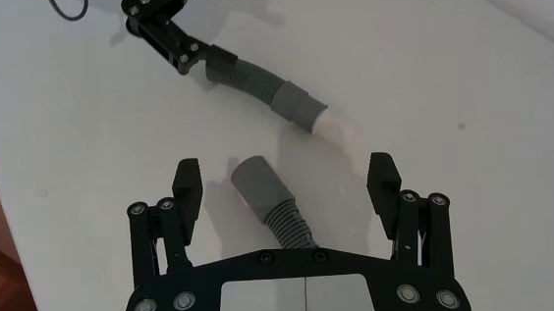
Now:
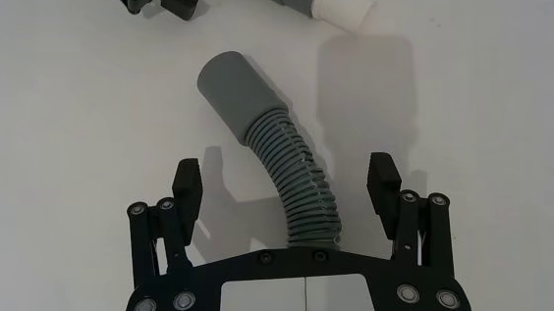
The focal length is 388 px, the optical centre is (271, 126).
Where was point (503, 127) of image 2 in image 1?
hidden
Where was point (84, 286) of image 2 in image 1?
out of view
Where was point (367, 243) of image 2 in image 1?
hidden
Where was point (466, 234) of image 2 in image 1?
hidden
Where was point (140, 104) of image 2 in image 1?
hidden
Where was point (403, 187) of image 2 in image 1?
on the gripper
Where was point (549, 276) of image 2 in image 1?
out of view
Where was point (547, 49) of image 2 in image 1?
[465, 192]
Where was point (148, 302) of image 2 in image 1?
on the gripper
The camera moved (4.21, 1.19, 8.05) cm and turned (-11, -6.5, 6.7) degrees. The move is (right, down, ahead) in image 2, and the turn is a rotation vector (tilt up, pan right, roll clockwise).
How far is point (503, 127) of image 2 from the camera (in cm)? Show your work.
In image 1: hidden, so can't triangulate
Estimated depth ≈ 15.7 cm
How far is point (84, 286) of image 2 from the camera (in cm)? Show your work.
In image 1: out of view, so can't triangulate
Estimated depth ≈ 16.6 cm
